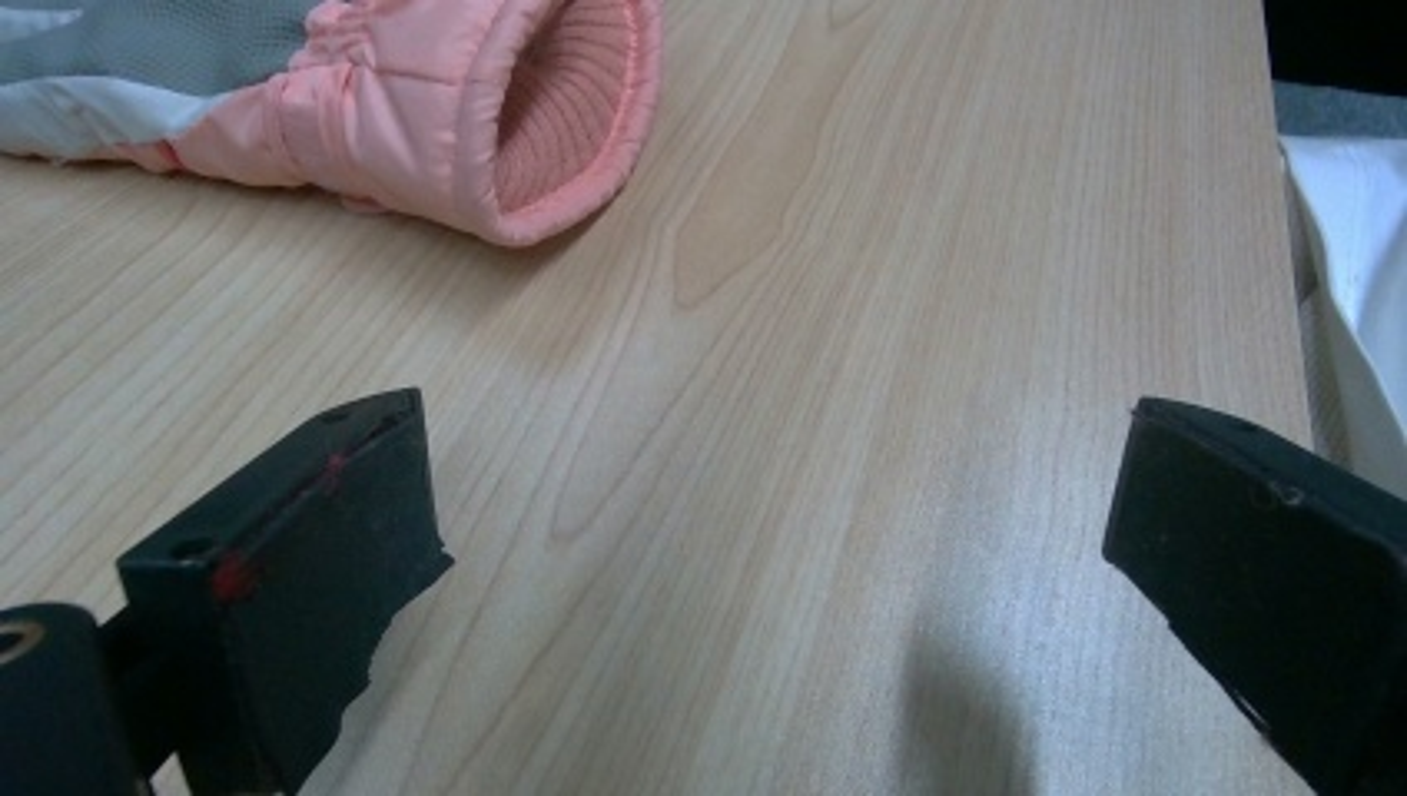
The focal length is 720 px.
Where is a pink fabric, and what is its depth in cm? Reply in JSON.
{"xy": [456, 107], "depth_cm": 13.8}
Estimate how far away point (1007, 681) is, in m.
0.113
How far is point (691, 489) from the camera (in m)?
0.134
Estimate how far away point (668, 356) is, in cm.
15.2
